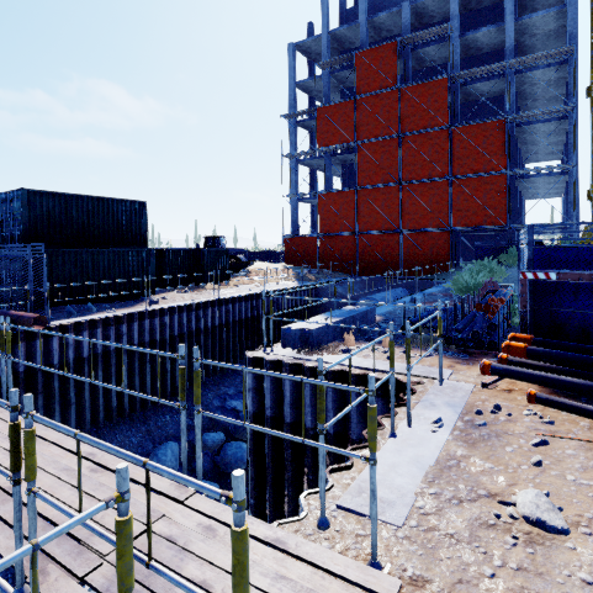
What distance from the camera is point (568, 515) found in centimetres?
353

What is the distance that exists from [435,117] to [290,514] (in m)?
30.5

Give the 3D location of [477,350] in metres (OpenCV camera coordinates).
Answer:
(4.08, 1.17, 9.02)

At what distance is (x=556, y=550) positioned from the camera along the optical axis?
320 cm

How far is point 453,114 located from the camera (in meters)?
31.1

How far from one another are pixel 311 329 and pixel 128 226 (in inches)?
606

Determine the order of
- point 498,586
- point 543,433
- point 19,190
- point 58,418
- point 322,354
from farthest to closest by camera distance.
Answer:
point 19,190 → point 58,418 → point 322,354 → point 543,433 → point 498,586

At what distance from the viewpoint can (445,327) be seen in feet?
34.3

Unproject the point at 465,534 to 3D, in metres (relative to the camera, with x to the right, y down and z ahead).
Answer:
(1.36, 1.89, 3.37)

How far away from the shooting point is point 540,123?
2838 centimetres

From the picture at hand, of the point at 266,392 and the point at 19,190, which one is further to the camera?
the point at 19,190

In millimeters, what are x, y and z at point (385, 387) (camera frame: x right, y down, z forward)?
(1610, 1611, 7342)

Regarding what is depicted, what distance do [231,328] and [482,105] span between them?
30.2 m

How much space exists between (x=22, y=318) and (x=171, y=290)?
10.6 m

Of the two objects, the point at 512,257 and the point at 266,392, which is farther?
the point at 512,257

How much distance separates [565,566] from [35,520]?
3.70 metres

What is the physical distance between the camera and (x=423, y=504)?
3760 millimetres

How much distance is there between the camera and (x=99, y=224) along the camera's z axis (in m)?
19.4

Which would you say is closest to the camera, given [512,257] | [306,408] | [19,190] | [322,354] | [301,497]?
[301,497]

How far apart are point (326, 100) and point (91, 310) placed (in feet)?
101

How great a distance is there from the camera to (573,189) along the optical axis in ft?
89.1

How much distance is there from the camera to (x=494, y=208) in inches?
1130
